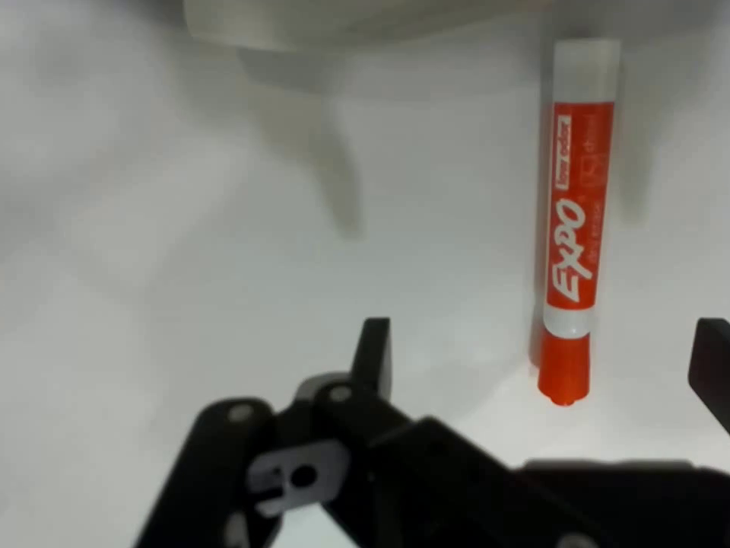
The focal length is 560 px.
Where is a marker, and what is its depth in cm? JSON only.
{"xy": [587, 58], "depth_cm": 15.7}
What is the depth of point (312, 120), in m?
0.17
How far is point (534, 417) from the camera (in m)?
0.22
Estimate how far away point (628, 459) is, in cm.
22.9
